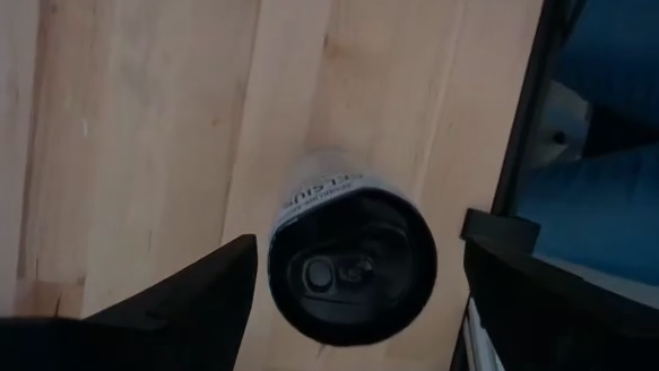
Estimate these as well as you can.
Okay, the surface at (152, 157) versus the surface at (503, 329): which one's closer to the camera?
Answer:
the surface at (503, 329)
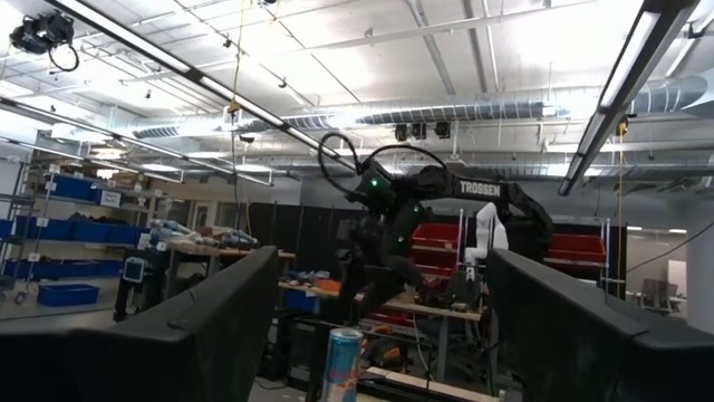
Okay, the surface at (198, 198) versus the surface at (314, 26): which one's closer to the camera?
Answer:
the surface at (314, 26)
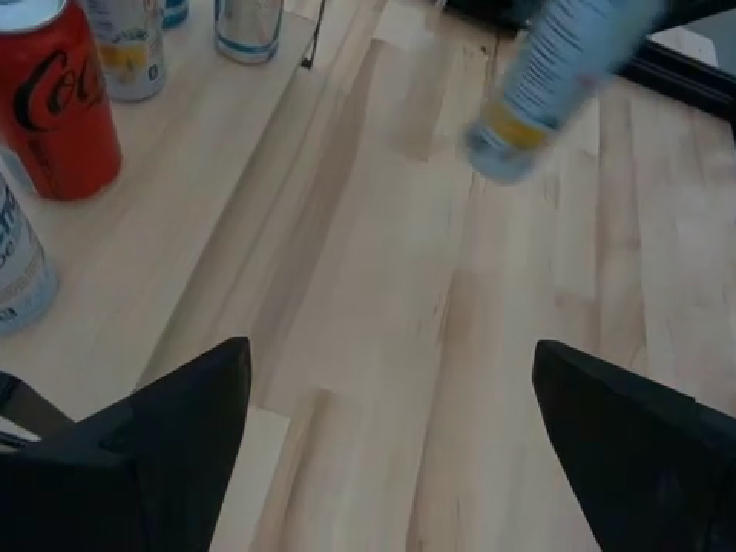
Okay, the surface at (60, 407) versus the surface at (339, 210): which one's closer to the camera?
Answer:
the surface at (60, 407)
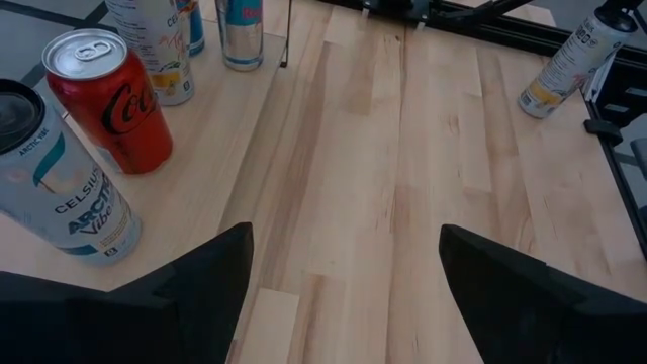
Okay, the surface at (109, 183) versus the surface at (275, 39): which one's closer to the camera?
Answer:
the surface at (109, 183)
